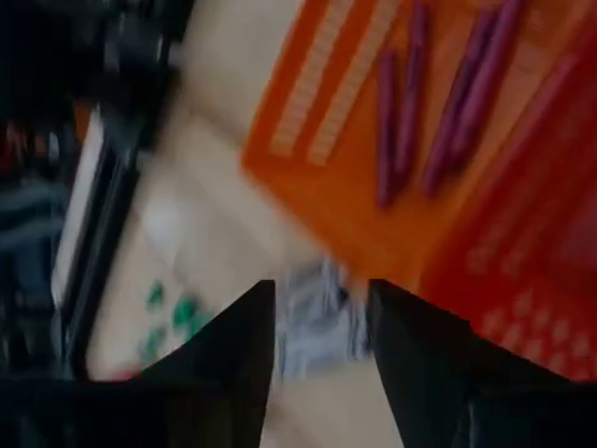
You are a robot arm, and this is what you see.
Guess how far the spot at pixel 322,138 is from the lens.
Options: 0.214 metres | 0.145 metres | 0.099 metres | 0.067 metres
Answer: 0.214 metres
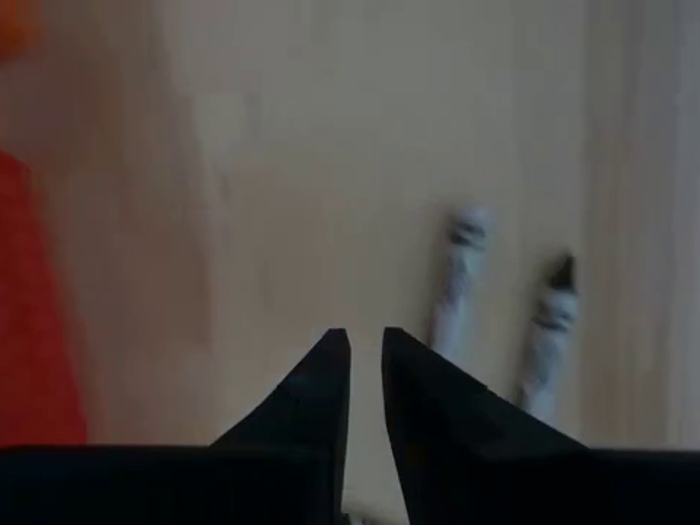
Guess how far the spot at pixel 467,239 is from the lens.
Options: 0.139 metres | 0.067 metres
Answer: 0.139 metres
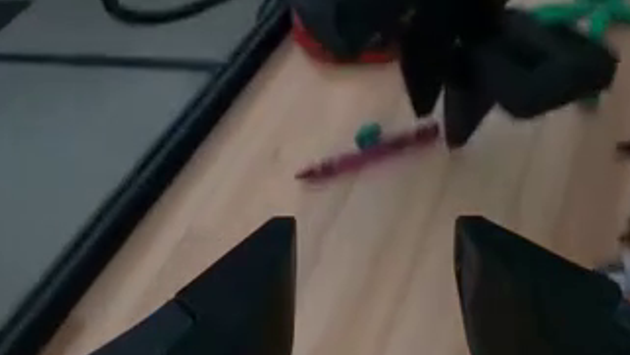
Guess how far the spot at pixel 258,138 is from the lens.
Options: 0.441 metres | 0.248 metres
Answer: 0.441 metres
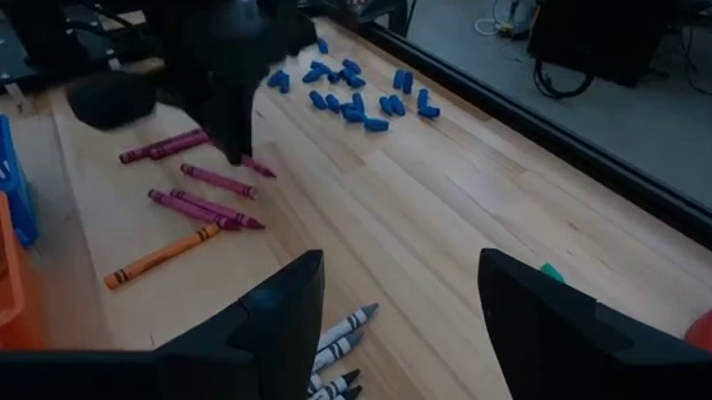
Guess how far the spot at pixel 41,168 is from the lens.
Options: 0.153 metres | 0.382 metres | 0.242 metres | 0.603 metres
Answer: 0.382 metres
